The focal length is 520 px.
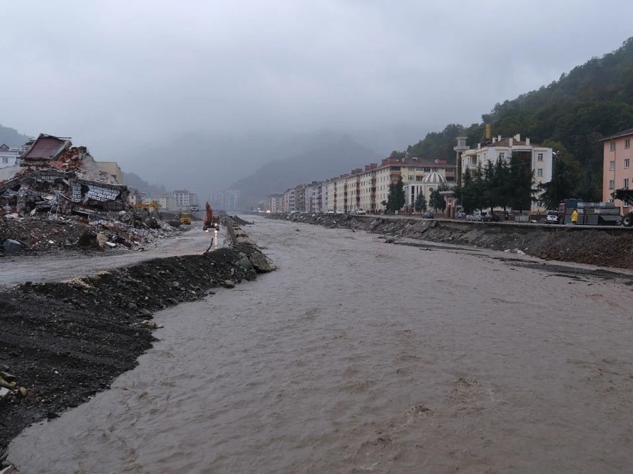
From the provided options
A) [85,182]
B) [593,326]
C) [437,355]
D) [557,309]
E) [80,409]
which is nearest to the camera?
[80,409]

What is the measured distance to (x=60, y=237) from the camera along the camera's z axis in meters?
24.5

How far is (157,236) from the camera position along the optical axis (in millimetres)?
37216

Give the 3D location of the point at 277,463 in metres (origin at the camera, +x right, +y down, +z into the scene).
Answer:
(-0.43, 2.54, 5.81)

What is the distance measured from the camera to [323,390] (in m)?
8.05

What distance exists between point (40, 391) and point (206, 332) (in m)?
4.76

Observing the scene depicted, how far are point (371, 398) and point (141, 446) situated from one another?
324 centimetres

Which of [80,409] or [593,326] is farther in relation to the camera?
[593,326]

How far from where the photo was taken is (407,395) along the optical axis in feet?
25.5

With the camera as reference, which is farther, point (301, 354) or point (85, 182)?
point (85, 182)

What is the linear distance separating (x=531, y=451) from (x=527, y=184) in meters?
56.0

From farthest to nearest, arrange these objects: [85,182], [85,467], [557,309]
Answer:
1. [85,182]
2. [557,309]
3. [85,467]

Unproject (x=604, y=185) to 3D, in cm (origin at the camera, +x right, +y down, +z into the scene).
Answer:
(3252, -577, 5659)

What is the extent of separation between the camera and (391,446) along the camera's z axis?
20.2ft

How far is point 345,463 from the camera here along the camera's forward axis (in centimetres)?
578

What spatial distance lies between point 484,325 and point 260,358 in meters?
5.89

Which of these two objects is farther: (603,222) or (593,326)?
(603,222)

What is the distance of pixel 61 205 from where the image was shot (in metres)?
32.9

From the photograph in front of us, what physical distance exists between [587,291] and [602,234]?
14065 millimetres

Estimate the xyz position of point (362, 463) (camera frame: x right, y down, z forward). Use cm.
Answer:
(53, 254, 576)

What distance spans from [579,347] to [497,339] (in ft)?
5.43

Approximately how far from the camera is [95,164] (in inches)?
1606

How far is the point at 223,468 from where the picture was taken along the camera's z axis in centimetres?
574
